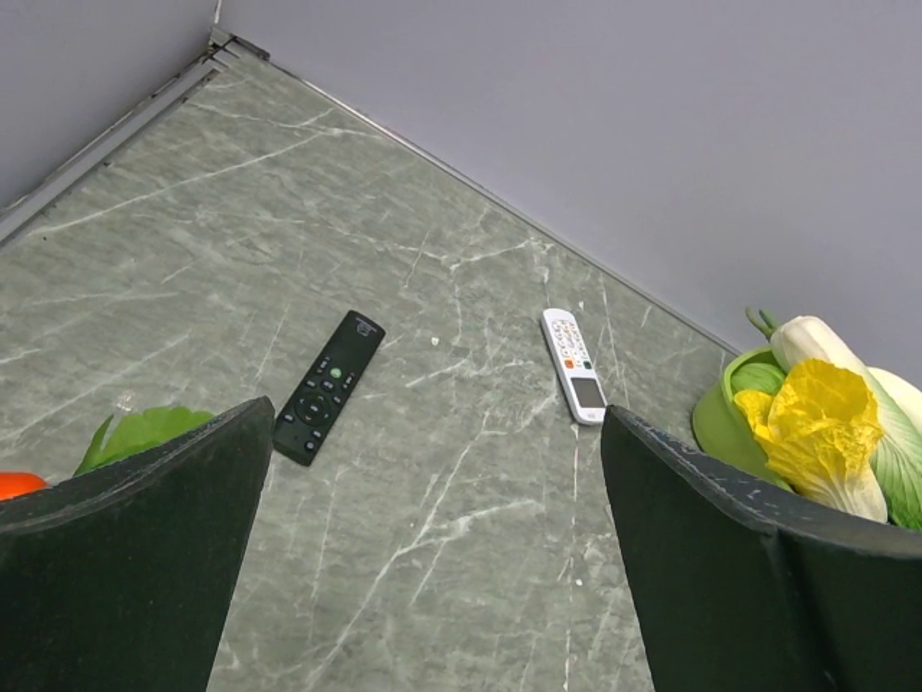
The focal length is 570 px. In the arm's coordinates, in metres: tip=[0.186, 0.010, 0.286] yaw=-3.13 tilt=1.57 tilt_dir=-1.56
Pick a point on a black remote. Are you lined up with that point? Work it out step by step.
Black remote: pixel (306, 418)
Going straight down, the gripper lands at: (210, 628)
Offset right in the picture ≈ 0.026 m
Offset up in the picture ≈ 0.147 m
Picture right, in the arm's axes = (cos(yaw), sin(yaw)) = (cos(-3.13), sin(-3.13)) = (-1.000, -0.012)
Picture up, in the arm's axes = (-sin(yaw), cos(yaw)) = (0.012, -1.000)
Move = offset right * picture right + offset up * picture up = 0.026 * (-1.000, -0.012) + 0.147 * (0.012, -1.000) = (-0.024, -0.147) m
Goal = tip + move = (0.186, 0.010) + (-0.024, -0.147) = (0.162, -0.137) m
Distance to move = sqrt((-0.024)^2 + (-0.147)^2) = 0.149 m
Lined up (within 0.02 m)? 0.149 >= 0.02, so no
